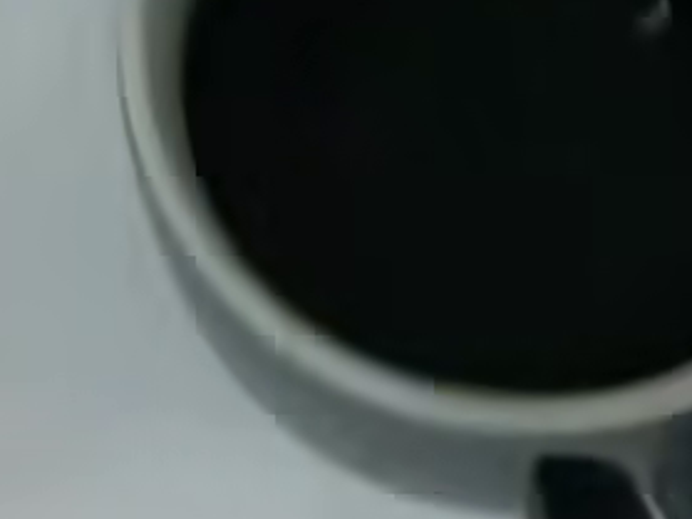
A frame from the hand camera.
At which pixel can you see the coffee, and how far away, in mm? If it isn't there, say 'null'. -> column 512, row 73, 248 millimetres
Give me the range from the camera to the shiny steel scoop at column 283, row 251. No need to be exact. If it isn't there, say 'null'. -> null
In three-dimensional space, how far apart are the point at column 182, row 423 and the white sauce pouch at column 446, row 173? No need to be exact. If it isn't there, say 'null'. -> null
